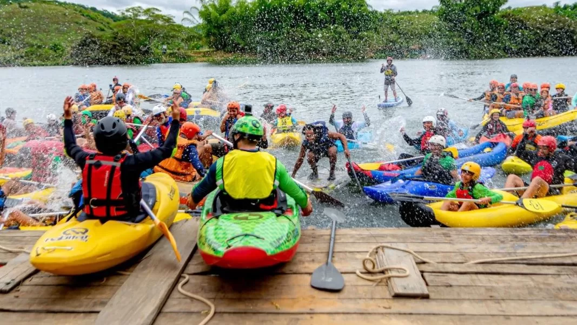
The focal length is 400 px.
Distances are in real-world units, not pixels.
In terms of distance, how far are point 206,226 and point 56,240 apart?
1104mm

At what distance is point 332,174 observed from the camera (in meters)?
8.46

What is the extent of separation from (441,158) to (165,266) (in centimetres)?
526

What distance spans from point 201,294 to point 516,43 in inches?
2374

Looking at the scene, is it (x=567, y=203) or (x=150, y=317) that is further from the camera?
(x=567, y=203)

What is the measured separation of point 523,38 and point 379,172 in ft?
184

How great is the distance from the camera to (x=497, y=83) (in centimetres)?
1502

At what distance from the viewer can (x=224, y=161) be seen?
3369 mm

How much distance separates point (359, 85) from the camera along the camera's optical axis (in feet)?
88.7

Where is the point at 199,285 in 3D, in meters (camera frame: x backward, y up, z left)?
(-3.03, -0.93, 0.67)

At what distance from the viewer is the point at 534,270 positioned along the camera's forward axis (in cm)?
309

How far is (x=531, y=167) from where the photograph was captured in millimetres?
8695

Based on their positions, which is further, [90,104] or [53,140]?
[90,104]

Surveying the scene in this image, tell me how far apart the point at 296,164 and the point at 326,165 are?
2414 millimetres

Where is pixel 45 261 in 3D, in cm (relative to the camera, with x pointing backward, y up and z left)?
(-284, -70, 172)

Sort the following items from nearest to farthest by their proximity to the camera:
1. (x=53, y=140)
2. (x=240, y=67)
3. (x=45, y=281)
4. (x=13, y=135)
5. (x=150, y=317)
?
(x=150, y=317), (x=45, y=281), (x=53, y=140), (x=13, y=135), (x=240, y=67)

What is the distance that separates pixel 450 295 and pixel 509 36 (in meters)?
59.9

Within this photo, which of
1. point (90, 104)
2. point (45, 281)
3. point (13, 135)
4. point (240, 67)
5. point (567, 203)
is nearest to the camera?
point (45, 281)

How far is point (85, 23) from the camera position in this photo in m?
71.6

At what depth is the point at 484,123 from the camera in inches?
471

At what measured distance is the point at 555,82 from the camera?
26562 millimetres

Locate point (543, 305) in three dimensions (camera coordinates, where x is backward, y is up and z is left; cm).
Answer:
(-267, -95, -170)

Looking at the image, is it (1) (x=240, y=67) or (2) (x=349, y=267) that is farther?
(1) (x=240, y=67)
